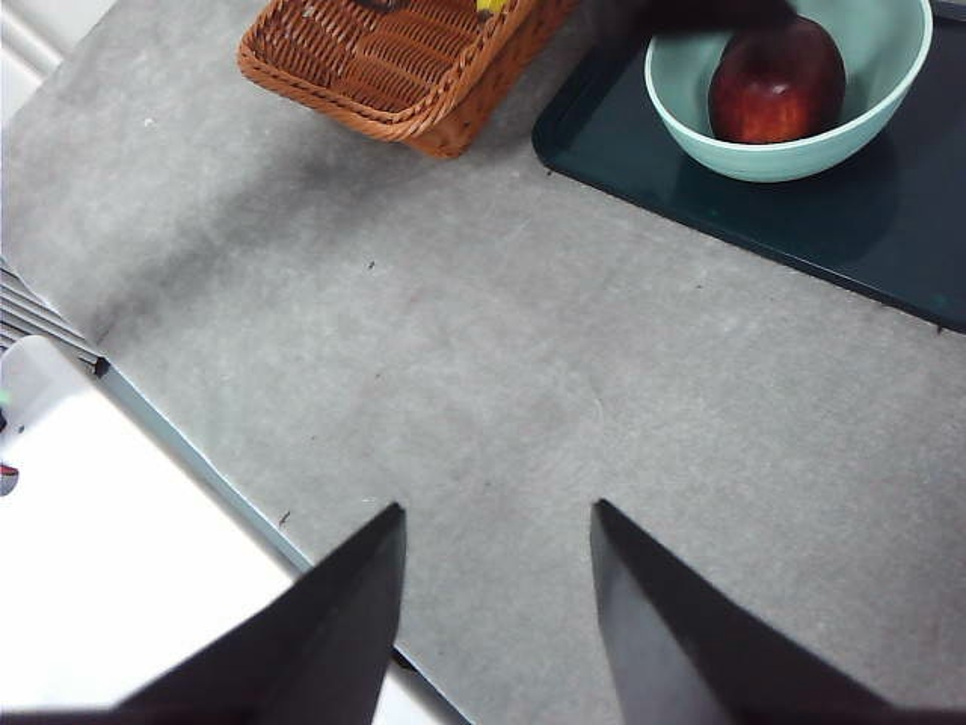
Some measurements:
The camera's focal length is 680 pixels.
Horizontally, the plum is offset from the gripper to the right.
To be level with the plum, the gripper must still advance 21.9 centimetres.
